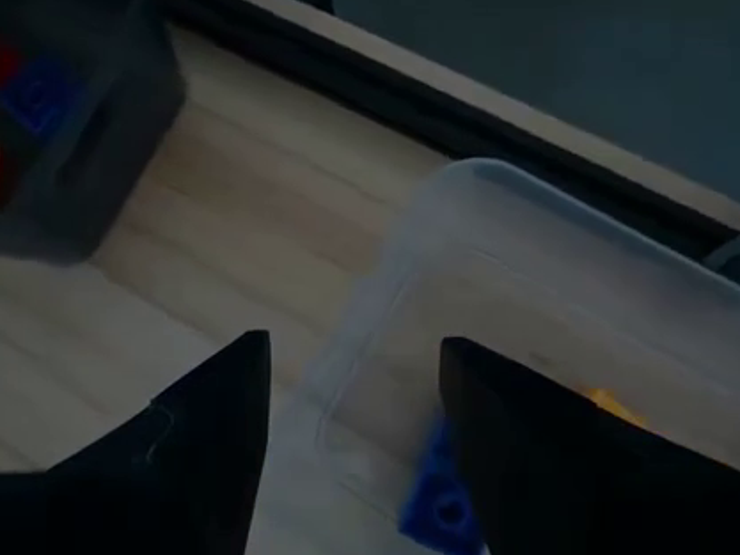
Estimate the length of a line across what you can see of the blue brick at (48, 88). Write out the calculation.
Real size ≈ 3.4 cm
Opposite edges: (17, 120), (66, 71)
Size in pixels = √((66 - 17)² + (120 - 71)²) = 69 px
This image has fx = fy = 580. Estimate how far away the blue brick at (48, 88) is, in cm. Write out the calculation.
Depth = focal length × real size / size in pixels = 580 × 3.4 / 69 = 28.6 cm
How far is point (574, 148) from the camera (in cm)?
26.2
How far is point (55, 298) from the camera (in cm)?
28.6
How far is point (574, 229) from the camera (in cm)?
26.3
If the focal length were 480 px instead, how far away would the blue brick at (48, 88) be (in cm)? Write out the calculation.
Depth = focal length × real size / size in pixels = 480 × 3.4 / 69 = 23.7 cm
